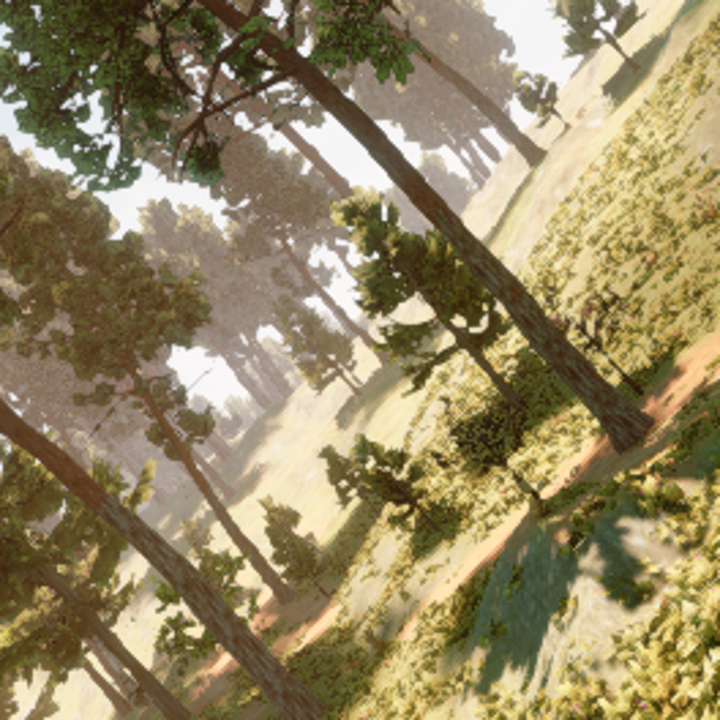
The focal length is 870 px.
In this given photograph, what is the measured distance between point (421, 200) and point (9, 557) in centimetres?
1804

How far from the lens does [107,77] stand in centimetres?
1800

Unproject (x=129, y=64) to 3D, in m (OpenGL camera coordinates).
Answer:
(-5.20, 6.31, -20.30)

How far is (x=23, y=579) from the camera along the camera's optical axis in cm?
3070

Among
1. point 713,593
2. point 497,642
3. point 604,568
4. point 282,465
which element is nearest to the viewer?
point 713,593

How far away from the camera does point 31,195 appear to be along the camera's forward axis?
124 ft

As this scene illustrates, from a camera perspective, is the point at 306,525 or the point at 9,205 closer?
the point at 9,205

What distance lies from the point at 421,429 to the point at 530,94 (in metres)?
19.1

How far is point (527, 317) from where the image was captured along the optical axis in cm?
1885

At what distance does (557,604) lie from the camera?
46.1 feet

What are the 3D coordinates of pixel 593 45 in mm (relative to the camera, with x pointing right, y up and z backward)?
(10057, 13475, -44251)

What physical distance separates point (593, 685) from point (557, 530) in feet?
10.4

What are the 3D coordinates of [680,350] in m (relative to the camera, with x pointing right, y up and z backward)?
(7.59, -0.03, -22.64)

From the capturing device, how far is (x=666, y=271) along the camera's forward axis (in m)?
26.7

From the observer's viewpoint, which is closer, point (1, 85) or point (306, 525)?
point (1, 85)

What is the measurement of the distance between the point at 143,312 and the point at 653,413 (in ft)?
76.9

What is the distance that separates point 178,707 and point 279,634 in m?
4.96

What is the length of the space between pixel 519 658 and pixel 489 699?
902mm

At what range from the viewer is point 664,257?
27.3 m

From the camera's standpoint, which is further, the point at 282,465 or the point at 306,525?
the point at 282,465

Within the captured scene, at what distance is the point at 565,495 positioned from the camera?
1623 centimetres

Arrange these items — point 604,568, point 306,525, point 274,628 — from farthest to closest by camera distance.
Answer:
point 306,525, point 274,628, point 604,568

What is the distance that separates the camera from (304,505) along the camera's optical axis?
2264 inches
